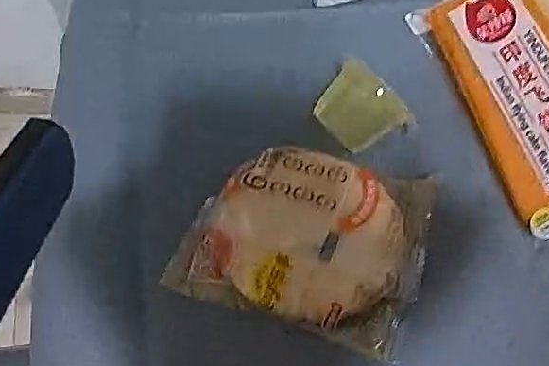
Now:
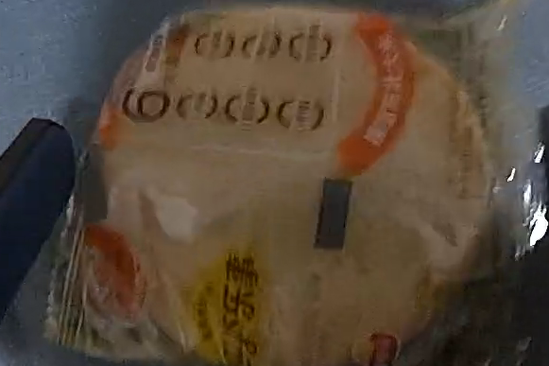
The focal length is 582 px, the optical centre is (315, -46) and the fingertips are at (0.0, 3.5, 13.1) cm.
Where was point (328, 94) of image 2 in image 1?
[339, 197]
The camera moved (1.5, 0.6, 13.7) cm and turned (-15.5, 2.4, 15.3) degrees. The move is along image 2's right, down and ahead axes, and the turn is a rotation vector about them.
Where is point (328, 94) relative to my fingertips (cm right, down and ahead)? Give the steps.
Same point in image 1: (339, 197)
Lens distortion: too large to triangulate
Depth by eye ≈ 10.5 cm
Right of the camera = (x − centre x) × depth / focal length = (328 − 315) × 10.5 / 582 = 0.2 cm
Down from the camera = (y − centre y) × depth / focal length = (94 − (-46)) × 10.5 / 582 = 2.5 cm
Offset = (right, down, depth) − fingertips = (0.2, 2.5, 10.5) − (0.0, 3.5, 13.1) = (0.2, -1.0, -2.6) cm
Would closing now pinch that exact spot? maybe
